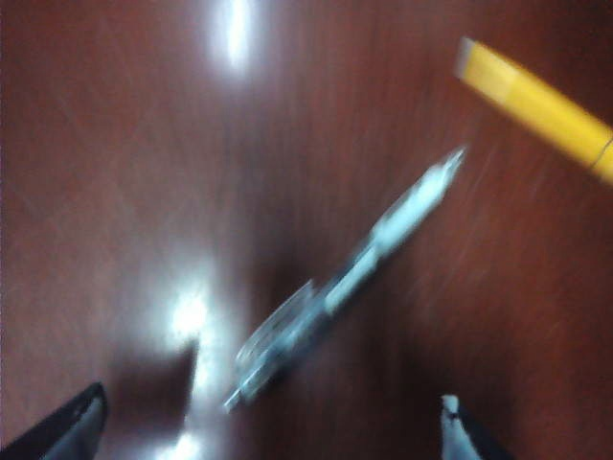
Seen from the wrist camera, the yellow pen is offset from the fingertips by 11.0cm to the right.
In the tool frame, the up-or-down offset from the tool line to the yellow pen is 3.2cm up.
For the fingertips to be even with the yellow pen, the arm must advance 14.1cm.
